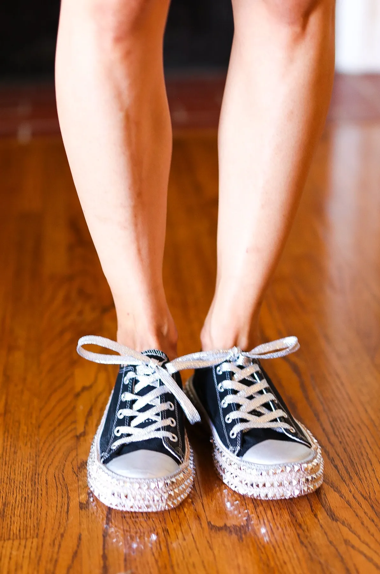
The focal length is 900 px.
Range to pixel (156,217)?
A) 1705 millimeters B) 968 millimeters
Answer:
B)
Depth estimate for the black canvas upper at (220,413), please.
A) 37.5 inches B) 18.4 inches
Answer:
A)
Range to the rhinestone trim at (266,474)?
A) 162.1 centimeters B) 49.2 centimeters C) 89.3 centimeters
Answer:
C)
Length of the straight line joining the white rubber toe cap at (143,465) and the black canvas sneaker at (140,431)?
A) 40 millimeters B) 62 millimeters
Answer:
A)
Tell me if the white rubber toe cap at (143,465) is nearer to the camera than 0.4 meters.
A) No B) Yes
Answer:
A)
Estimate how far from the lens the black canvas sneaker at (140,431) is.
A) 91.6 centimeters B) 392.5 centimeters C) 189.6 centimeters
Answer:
A)
